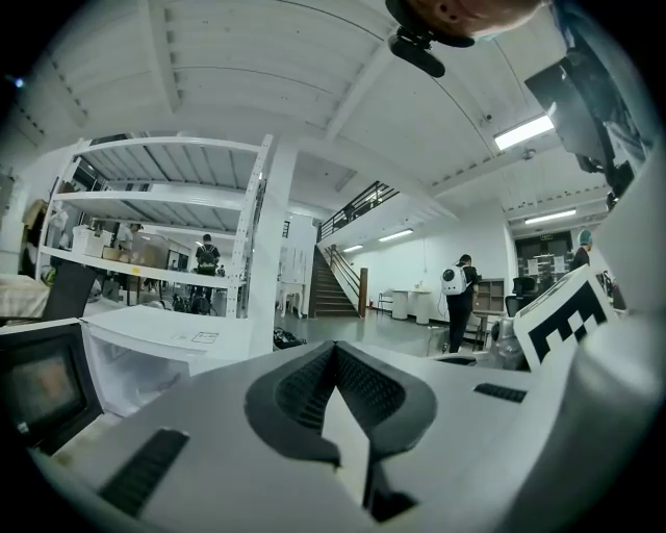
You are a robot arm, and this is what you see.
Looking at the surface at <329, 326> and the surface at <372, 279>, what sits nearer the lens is the surface at <329, 326>.
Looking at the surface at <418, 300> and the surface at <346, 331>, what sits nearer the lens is the surface at <346, 331>.
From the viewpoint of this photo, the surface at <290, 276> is 11 feet away.
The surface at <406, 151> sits 6 feet from the camera.
